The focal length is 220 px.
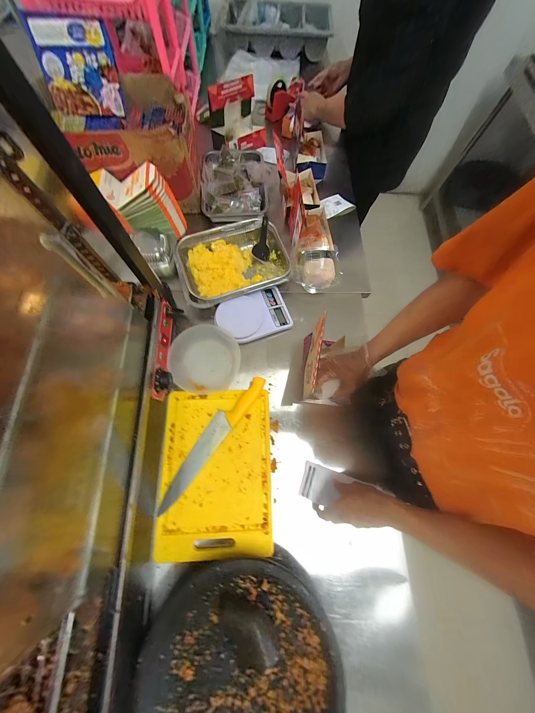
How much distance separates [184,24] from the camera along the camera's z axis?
30.71 inches

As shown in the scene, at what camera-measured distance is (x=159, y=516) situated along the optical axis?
0.481m

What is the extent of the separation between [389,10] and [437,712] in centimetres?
266.4

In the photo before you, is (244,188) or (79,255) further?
(244,188)

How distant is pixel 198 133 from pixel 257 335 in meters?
0.892

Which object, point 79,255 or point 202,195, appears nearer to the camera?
point 79,255

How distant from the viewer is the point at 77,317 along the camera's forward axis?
15.50 inches

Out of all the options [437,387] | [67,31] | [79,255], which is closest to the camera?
[79,255]

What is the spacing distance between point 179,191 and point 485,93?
216.7 centimetres

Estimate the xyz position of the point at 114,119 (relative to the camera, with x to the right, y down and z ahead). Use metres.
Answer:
(-0.420, -0.650, 0.617)

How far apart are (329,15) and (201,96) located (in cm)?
83.6

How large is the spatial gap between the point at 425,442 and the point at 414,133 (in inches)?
48.35

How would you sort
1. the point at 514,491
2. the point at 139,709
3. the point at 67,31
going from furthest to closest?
the point at 67,31
the point at 139,709
the point at 514,491

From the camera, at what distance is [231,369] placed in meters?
0.593

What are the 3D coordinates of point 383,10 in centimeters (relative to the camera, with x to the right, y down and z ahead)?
(27.4, -81.5, 52.8)

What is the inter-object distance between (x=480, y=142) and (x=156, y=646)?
272.3cm

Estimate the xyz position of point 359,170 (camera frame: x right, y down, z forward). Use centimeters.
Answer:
(41.1, -83.7, 100.8)

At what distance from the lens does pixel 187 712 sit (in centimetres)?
38.4

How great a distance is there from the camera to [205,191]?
2.330 feet

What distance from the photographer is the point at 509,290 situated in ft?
0.699

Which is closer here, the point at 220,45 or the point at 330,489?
the point at 330,489

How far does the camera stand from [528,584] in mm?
273

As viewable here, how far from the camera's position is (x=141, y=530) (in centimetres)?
45.8
